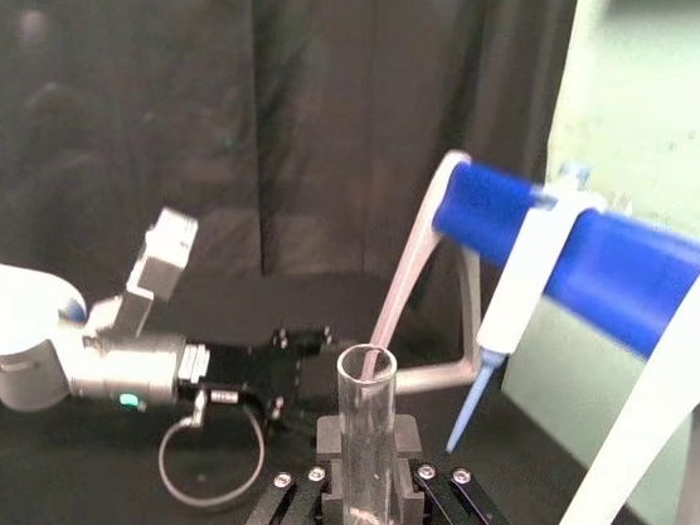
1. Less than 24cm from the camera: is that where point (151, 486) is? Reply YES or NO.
NO
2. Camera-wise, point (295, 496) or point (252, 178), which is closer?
point (295, 496)
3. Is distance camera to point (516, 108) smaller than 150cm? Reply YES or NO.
YES
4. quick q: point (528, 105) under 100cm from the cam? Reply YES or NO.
YES
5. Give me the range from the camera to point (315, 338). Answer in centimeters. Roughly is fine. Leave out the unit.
44
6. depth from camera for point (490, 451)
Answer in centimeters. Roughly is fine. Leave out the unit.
51
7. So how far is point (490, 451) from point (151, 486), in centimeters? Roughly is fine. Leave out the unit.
33
